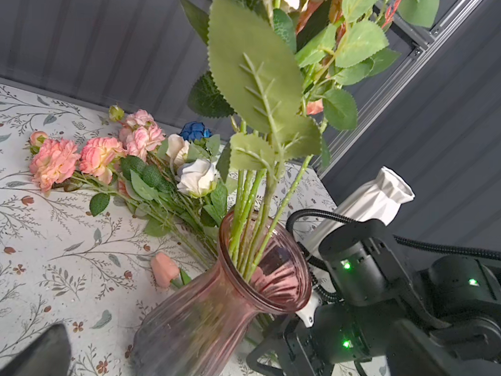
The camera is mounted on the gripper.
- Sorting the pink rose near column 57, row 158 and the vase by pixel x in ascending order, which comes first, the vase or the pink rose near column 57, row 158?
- the pink rose
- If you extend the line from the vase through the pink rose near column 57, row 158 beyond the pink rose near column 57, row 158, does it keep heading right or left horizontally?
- left
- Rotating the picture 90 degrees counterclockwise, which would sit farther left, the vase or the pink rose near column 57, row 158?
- the pink rose
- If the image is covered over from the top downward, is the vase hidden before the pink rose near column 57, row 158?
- no
